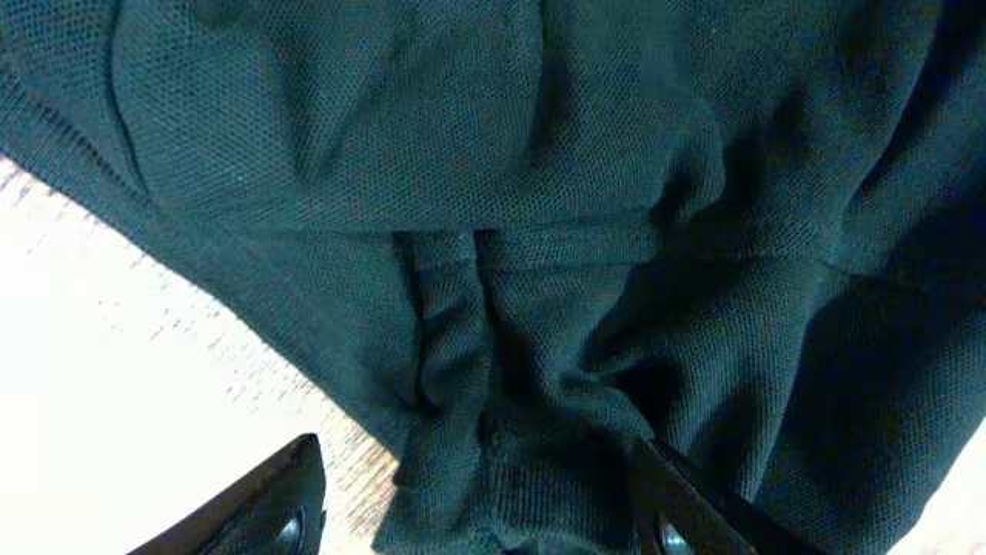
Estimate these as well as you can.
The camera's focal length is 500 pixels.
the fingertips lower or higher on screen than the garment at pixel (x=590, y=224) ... lower
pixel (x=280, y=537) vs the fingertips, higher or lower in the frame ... lower
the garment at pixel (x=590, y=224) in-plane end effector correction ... right by 2 centimetres, up by 4 centimetres
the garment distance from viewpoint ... 10 centimetres
